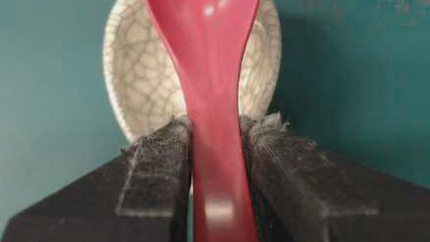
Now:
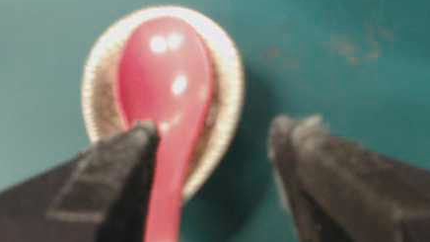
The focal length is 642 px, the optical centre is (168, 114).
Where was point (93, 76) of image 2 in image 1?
[112, 37]
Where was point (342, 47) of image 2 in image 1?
out of view
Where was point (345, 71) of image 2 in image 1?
[395, 22]
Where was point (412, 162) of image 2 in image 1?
out of view
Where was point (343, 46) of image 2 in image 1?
out of view
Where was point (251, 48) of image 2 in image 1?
out of view
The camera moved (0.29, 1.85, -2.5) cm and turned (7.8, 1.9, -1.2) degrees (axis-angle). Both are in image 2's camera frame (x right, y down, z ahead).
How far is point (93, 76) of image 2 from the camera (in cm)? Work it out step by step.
Same point in image 1: (112, 37)
Lens distortion: small
Without the rotation = (112, 37) rotated by (-7.8, -1.9, 1.2) degrees = (92, 123)
Shift in y = 123 − 76 = 47 px
Pixels from centre = 123 − 114 = 9 px
Depth = (focal length × move down − pixels from centre × move ahead) ÷ shift = (642 × 1.85 − 9 × (-2.5)) ÷ 47 = (1187.7 − (-22.5)) ÷ 47 = 1210.2 ÷ 47 = 25.7 cm
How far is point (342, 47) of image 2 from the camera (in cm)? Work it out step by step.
Same point in image 1: out of view, so can't triangulate
Estimated depth ≈ 28.3 cm
